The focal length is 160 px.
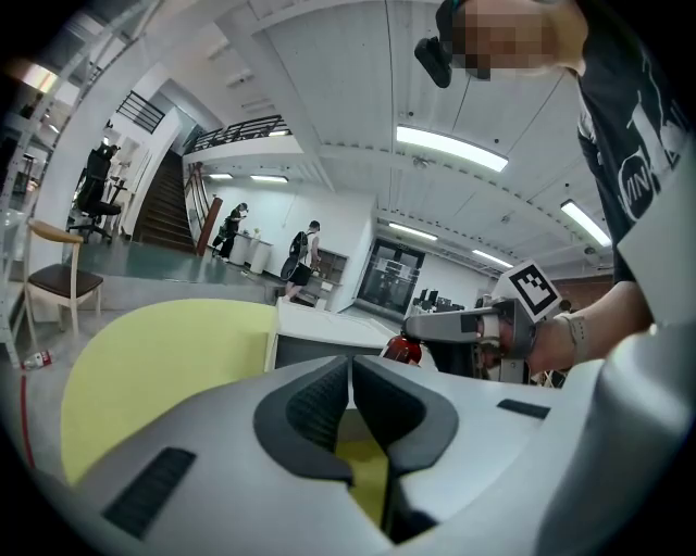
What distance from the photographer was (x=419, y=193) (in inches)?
114.06

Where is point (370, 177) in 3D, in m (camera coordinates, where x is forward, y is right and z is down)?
(2.954, 0.425, -1.983)

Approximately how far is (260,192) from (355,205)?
274.1cm

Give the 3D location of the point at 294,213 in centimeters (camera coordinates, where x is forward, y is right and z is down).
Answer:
(372.8, -132.5, -155.2)

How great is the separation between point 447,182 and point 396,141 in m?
1.008

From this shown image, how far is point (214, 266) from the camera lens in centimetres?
247.3

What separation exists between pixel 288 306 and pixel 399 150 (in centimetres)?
270.8

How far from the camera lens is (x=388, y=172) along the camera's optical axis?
2.593 metres

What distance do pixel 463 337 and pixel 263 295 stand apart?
117.05 inches

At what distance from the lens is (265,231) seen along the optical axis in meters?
3.818

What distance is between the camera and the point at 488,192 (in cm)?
184.6

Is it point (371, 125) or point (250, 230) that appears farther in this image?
point (250, 230)

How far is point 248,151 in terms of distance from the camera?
2.690 metres

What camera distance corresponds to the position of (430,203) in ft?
10.012

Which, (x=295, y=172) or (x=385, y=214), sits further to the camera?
(x=385, y=214)

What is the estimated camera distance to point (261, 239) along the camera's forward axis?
12.535 ft

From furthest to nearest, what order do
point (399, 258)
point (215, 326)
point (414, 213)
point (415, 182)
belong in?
point (399, 258) → point (414, 213) → point (415, 182) → point (215, 326)
